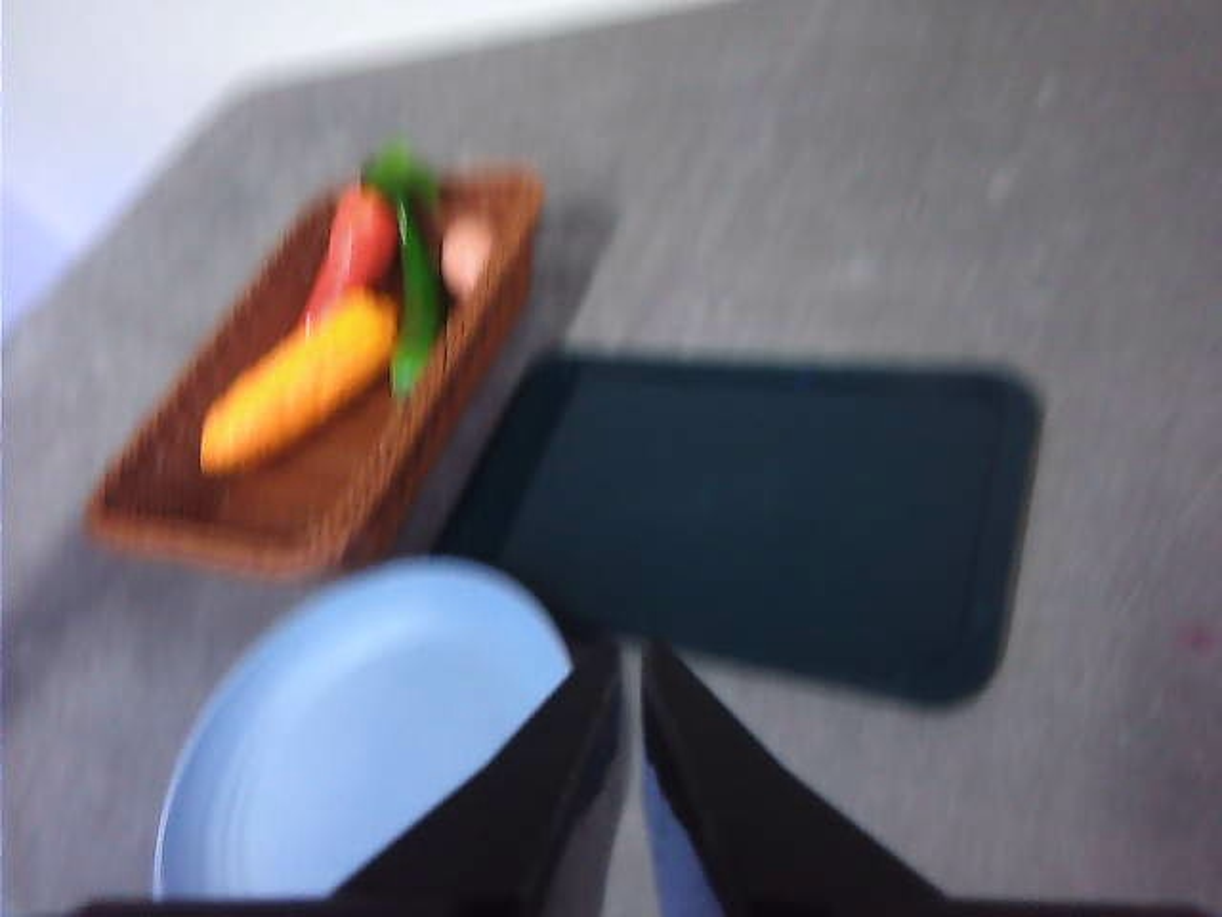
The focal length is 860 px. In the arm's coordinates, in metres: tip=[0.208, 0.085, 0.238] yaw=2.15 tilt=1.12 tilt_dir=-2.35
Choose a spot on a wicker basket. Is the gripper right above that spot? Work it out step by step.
Wicker basket: at (371, 467)
Going straight down, the gripper lands: below the image
Error right in the image ≈ -0.197 m
Error up in the image ≈ 0.207 m
Image right, in the arm's axes = (cos(yaw), sin(yaw)) = (cos(2.15), sin(2.15)) = (-0.547, 0.837)
Image up, in the arm's axes = (-sin(yaw), cos(yaw)) = (-0.837, -0.547)
Move = error right × image right + error up × image up = -0.197 × (-0.547, 0.837) + 0.207 × (-0.837, -0.547) = (-0.065, -0.278) m
Goal = tip + move = (0.208, 0.085) + (-0.065, -0.278) = (0.143, -0.193) m
Distance to move = √((-0.065)² + (-0.278)²) = 0.285 m
Lined up (within 0.02 m)? 0.285 ≥ 0.02, so no
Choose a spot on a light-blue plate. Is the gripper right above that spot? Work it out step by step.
Light-blue plate: at (384, 692)
Going straight down, the gripper lands: below the image
Error right in the image ≈ -0.211 m
Error up in the image ≈ 0.121 m
Image right, in the arm's axes = (cos(yaw), sin(yaw)) = (cos(2.15), sin(2.15)) = (-0.547, 0.837)
Image up, in the arm's axes = (-sin(yaw), cos(yaw)) = (-0.837, -0.547)
Move = error right × image right + error up × image up = -0.211 × (-0.547, 0.837) + 0.121 × (-0.837, -0.547) = (0.014, -0.243) m
Goal = tip + move = (0.208, 0.085) + (0.014, -0.243) = (0.222, -0.158) m
Distance to move = √(0.014² + (-0.243)²) = 0.243 m
Lined up (within 0.02 m)? 0.243 ≥ 0.02, so no
